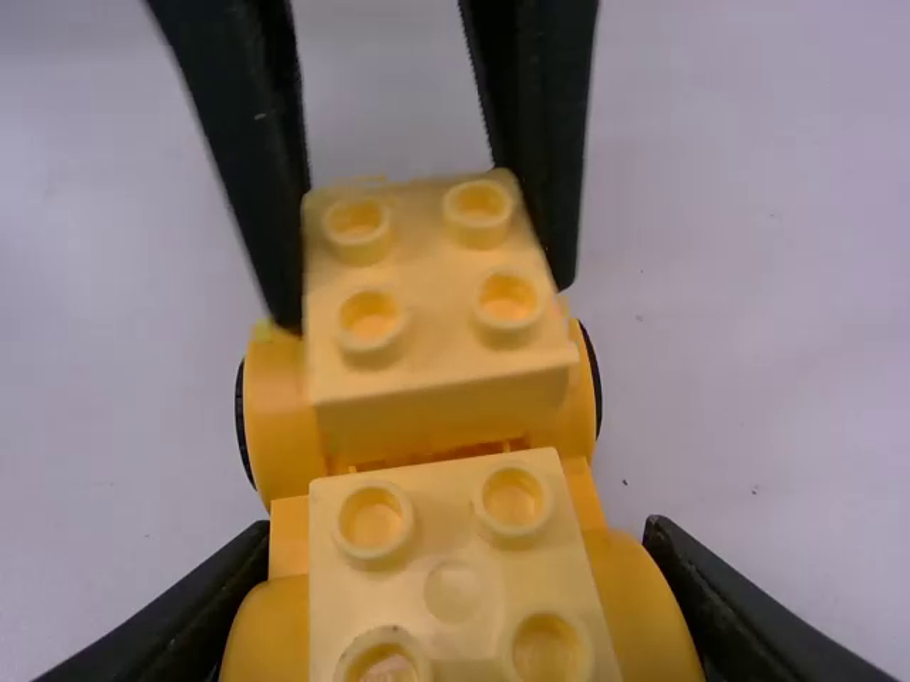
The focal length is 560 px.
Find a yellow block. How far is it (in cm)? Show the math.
Location: (450, 569)
Opposite edges: (311, 567), (588, 565)
Apparent span = √((588 - 311)² + (567 - 565)²) = 277 px
True span ≈ 3.3 cm
Distance = focal length × true span / apparent span = 560 × 3.3 / 277 = 6.7 cm
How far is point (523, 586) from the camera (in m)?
0.063
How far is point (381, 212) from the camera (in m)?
0.082
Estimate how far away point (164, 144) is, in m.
0.181
